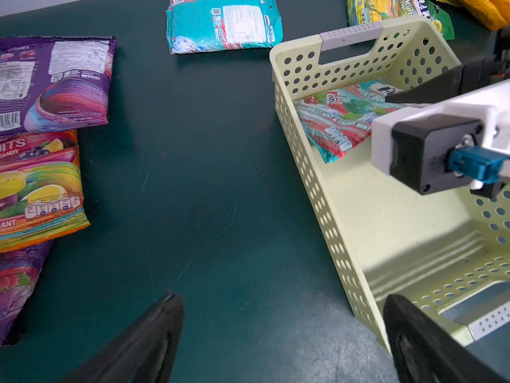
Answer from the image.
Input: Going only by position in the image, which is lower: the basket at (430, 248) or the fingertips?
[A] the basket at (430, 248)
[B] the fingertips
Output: B
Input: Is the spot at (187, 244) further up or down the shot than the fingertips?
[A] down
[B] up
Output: B
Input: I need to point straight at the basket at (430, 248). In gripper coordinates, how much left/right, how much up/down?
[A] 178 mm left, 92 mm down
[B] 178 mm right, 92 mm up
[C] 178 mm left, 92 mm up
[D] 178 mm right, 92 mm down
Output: D
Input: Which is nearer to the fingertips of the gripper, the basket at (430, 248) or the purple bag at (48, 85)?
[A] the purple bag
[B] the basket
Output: B
